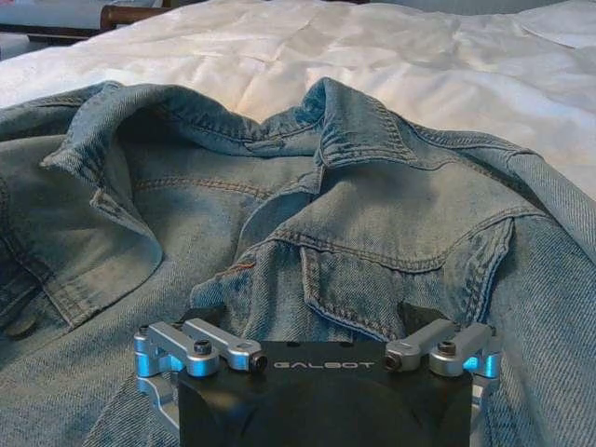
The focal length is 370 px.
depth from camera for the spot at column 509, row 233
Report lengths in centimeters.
20.9 cm
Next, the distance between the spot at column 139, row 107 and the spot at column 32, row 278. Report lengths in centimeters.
14.7 cm
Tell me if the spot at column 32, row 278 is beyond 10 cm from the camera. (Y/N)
Y
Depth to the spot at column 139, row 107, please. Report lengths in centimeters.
28.7 cm
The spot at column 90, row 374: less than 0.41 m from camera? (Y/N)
Y
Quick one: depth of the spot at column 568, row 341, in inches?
6.7 in
